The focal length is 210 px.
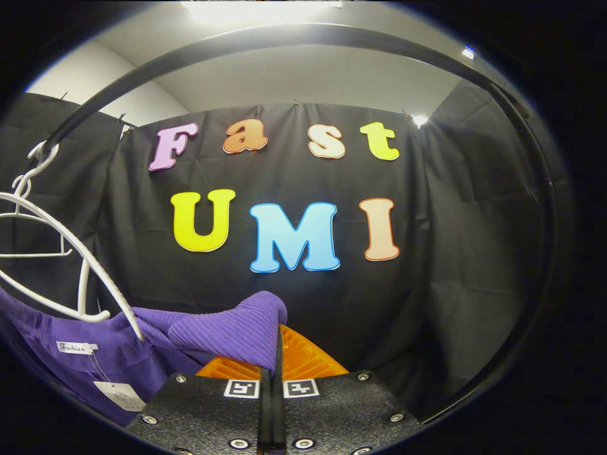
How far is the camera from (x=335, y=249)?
2.728 ft

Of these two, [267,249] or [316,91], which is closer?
[267,249]

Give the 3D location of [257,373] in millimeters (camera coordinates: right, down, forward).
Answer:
(-20, 83, 75)

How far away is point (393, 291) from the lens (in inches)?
32.76

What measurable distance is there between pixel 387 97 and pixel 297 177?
7.565ft

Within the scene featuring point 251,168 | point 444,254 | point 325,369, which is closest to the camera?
point 325,369

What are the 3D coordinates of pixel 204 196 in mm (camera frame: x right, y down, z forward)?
(-447, -163, 837)

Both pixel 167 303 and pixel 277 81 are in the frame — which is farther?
pixel 277 81

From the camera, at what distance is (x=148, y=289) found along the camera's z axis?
0.723m

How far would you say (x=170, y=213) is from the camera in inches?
31.78

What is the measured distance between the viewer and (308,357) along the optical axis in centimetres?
8.9

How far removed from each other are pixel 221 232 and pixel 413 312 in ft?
3.345

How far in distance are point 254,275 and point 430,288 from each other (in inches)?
29.70

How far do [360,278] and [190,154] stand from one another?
1.073 m

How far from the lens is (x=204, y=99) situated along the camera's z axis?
1916mm

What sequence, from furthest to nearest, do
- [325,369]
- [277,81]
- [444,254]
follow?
[277,81], [444,254], [325,369]

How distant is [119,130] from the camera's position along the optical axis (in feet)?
2.729

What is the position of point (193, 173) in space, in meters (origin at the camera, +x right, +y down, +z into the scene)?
(-0.527, -0.309, 0.857)

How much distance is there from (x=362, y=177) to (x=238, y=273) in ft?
2.412

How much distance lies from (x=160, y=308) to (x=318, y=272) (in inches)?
30.40

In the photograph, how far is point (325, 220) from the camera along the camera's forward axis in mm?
844

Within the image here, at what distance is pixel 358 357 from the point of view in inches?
31.00

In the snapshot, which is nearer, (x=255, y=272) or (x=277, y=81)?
(x=255, y=272)
